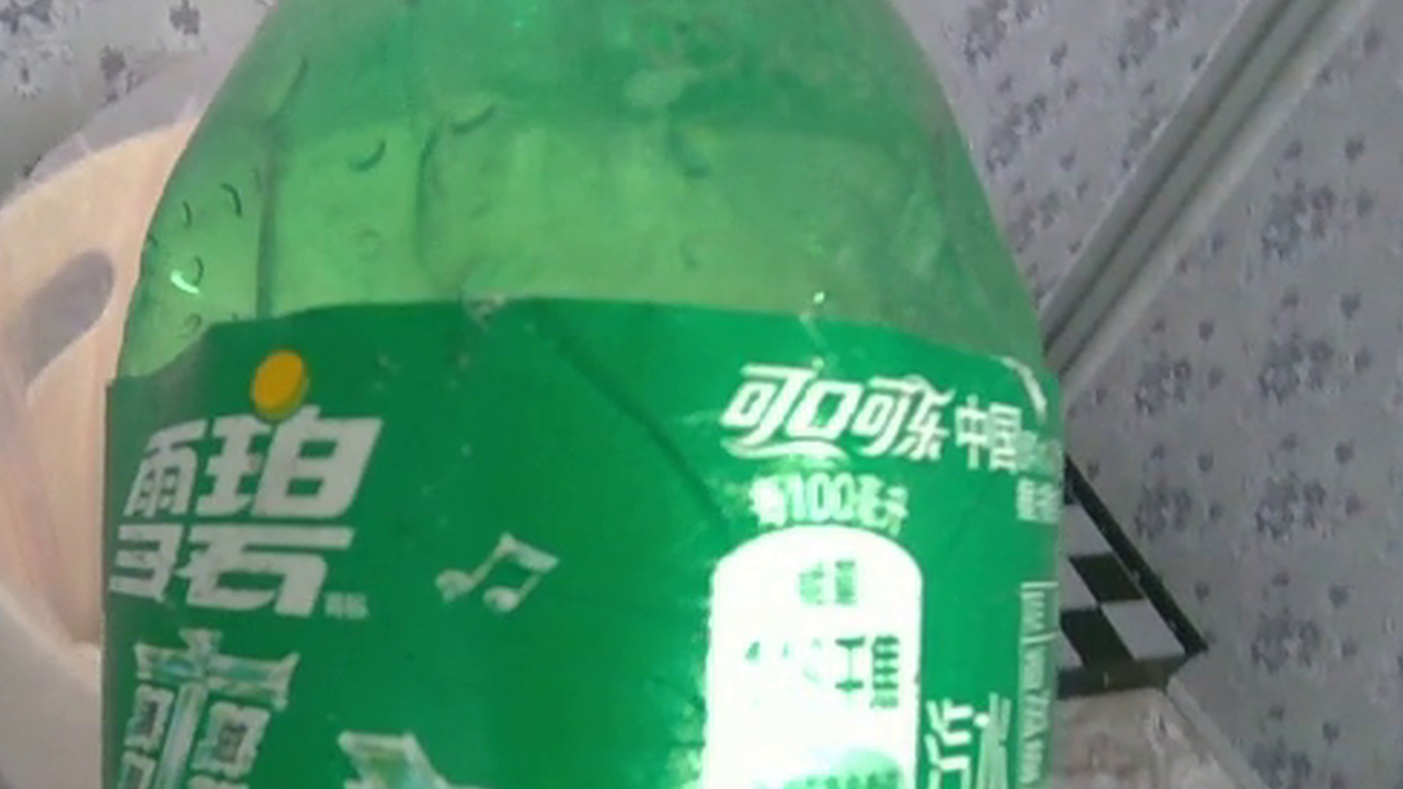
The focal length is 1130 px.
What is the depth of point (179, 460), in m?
0.064
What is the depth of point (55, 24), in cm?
41.0
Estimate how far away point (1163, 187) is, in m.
0.709
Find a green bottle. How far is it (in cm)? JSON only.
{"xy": [583, 446], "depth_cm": 5.5}
